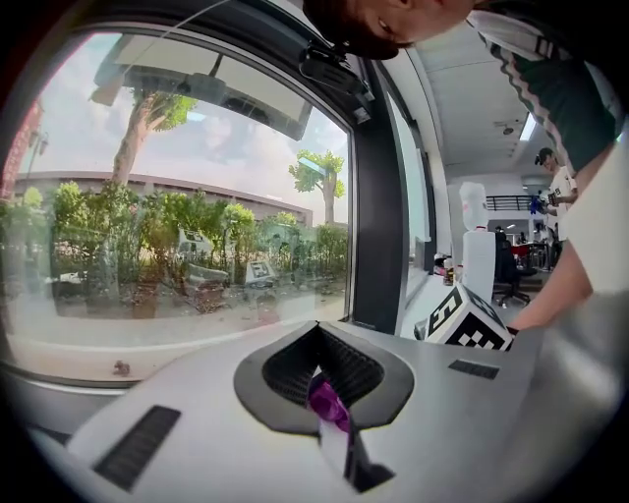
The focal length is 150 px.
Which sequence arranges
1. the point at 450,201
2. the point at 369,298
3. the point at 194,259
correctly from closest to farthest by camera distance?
the point at 194,259, the point at 369,298, the point at 450,201

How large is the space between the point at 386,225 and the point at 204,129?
38.5cm

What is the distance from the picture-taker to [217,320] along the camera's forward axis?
0.581 ft

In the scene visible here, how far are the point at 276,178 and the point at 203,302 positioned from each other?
22.4 cm

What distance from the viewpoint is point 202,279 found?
16.7 cm

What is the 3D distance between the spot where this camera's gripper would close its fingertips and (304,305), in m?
0.191

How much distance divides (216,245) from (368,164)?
39.4 cm

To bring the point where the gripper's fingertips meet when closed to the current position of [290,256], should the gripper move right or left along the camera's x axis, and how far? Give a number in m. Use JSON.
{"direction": "left", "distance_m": 0.054}

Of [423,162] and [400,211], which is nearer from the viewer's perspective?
[400,211]

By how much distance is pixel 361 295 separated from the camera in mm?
361

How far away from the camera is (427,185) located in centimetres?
152.2

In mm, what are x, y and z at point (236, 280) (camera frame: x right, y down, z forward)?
(-117, 45, 200)

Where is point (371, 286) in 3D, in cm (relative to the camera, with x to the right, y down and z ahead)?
(13.3, 9.0, 34.3)

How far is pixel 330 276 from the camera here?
0.341 m

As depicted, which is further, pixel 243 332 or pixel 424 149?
pixel 424 149

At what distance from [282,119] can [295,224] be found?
218 mm

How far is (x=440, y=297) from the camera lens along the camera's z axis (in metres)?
0.665

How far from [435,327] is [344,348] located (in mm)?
116

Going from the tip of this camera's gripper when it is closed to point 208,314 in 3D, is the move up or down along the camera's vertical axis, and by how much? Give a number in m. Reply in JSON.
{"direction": "down", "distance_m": 0.037}

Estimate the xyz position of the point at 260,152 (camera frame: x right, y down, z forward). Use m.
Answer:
(-0.092, -0.163, 0.214)

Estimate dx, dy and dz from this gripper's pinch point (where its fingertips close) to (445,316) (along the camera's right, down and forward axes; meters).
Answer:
(0.120, 0.013, 0.001)

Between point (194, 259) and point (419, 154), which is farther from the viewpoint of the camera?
point (419, 154)

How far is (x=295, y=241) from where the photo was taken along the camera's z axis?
271 mm

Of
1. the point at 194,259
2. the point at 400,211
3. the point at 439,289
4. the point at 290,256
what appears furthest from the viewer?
the point at 439,289

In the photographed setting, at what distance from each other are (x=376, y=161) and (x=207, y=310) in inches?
18.40

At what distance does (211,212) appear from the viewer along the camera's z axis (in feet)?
0.566

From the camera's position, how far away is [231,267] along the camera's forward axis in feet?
0.639
